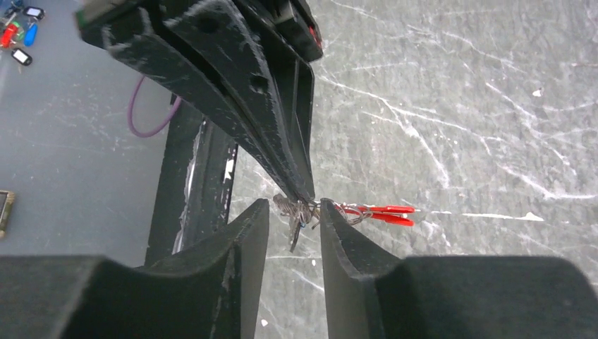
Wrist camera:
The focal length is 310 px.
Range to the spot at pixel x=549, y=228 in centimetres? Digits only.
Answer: 40
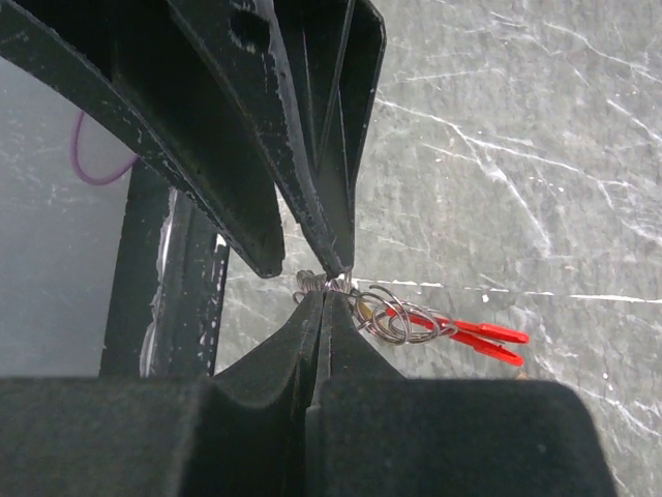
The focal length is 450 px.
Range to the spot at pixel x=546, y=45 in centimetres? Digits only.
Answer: 45
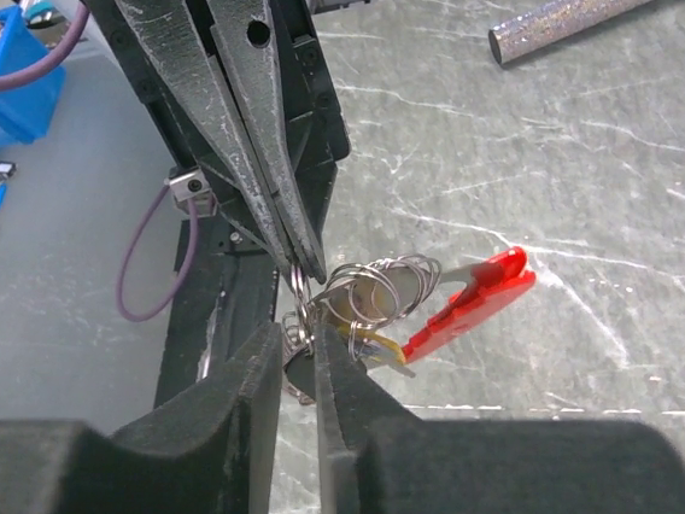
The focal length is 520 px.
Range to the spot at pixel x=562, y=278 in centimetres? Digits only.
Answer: 47
